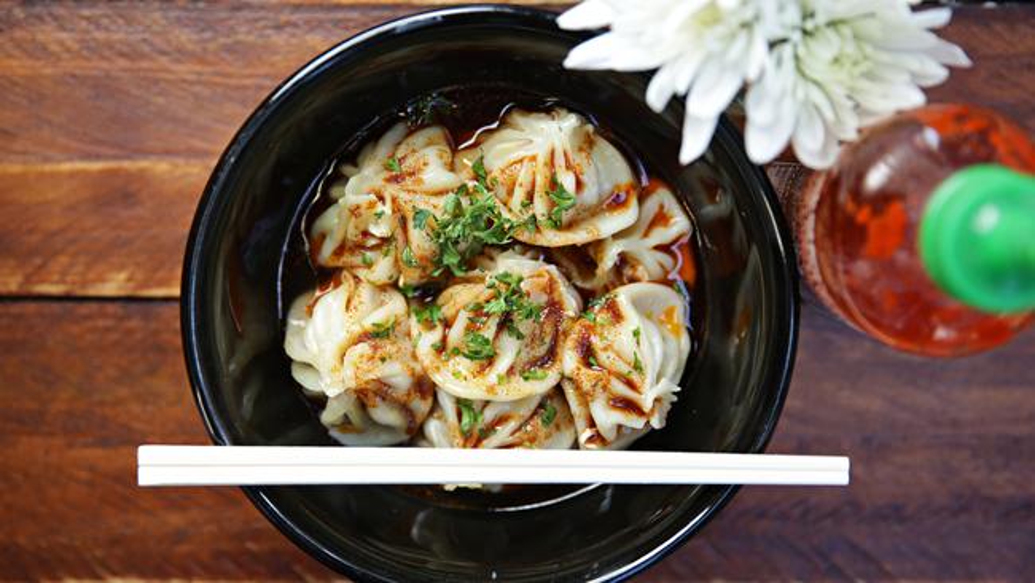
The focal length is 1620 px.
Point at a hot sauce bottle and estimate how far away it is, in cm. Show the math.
Pixel: (925, 230)
Opposite edges: (878, 338), (983, 112)
Size in the image = √((983 − 878)² + (338 − 112)²) = 249 px
Physical size ≈ 7.2 cm
Depth = focal length × physical size / size in the image = 1620 × 7.2 / 249 = 46.8 cm
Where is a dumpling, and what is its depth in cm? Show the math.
Pixel: (556, 177)
Opposite edges: (481, 140), (634, 219)
Size in the image = √((634 − 481)² + (219 − 140)²) = 172 px
Physical size ≈ 5.7 cm
Depth = focal length × physical size / size in the image = 1620 × 5.7 / 172 = 53.7 cm
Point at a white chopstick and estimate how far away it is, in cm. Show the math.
Pixel: (472, 465)
Opposite edges: (137, 465), (844, 470)
Size in the image = √((844 − 137)² + (470 − 465)²) = 707 px
Physical size ≈ 22.1 cm
Depth = focal length × physical size / size in the image = 1620 × 22.1 / 707 = 50.6 cm
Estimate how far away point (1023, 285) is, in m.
0.441
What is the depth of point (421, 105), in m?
0.552
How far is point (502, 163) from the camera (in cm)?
54.0
